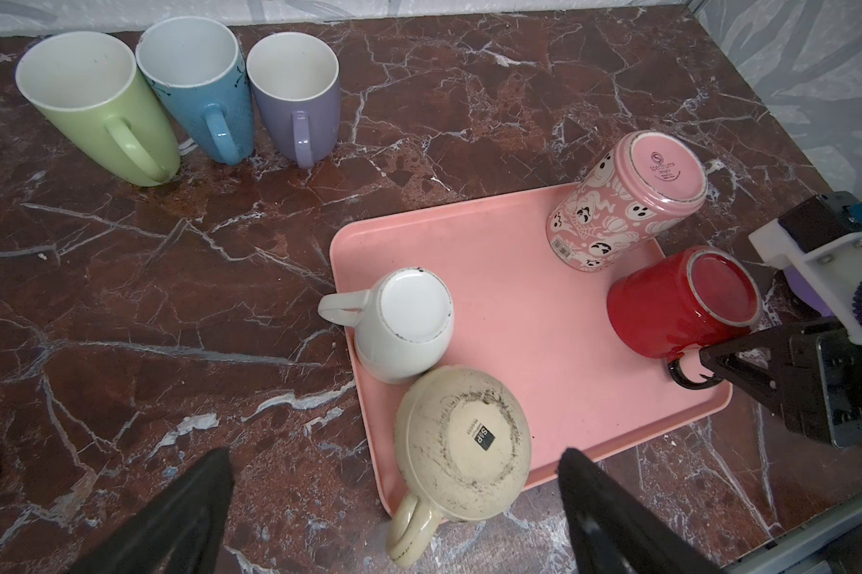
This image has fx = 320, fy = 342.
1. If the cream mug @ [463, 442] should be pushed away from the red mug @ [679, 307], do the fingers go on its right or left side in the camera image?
right
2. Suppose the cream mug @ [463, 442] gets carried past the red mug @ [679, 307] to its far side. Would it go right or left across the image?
right
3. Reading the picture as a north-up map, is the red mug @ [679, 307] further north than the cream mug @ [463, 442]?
yes
